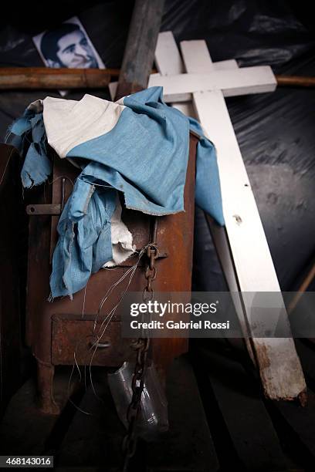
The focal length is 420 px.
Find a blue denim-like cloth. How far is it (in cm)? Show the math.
Pixel: (123, 170)
Opposite edges: (52, 261), (198, 123)
Apparent size = sqrt((198 - 52)^2 + (261 - 123)^2) = 201 px
Real size ≈ 54.6 cm
Depth = focal length * real size / apparent size = 420 * 54.6 / 201 = 114.1 cm
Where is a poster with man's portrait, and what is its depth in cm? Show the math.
Pixel: (68, 47)
Opposite edges: (34, 36), (104, 65)
Apparent size = sqrt((104 - 34)^2 + (65 - 36)^2) = 76 px
Real size ≈ 35.7 cm
Depth = focal length * real size / apparent size = 420 * 35.7 / 76 = 197.3 cm
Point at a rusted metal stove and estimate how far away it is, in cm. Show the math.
Pixel: (82, 311)
Opposite edges: (40, 408), (191, 135)
Apparent size = sqrt((191 - 40)^2 + (408 - 135)^2) = 312 px
Real size ≈ 88.0 cm
Depth = focal length * real size / apparent size = 420 * 88.0 / 312 = 118.5 cm
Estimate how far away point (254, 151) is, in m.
2.029
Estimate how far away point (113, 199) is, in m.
1.150
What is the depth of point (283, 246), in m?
2.020
